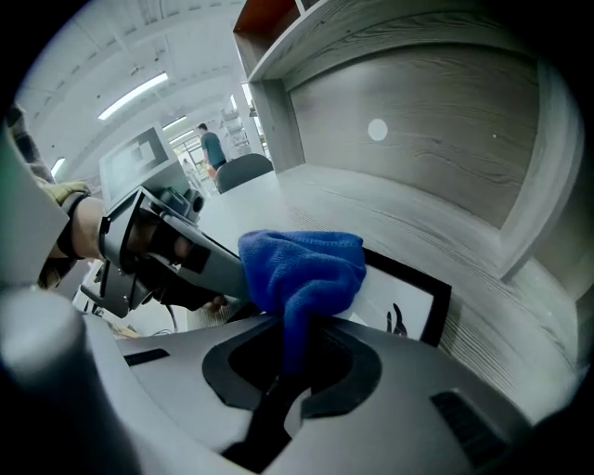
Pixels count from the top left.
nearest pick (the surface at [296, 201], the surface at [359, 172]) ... surface at [296, 201]
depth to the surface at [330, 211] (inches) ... 9.5
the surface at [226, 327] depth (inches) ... 2.9
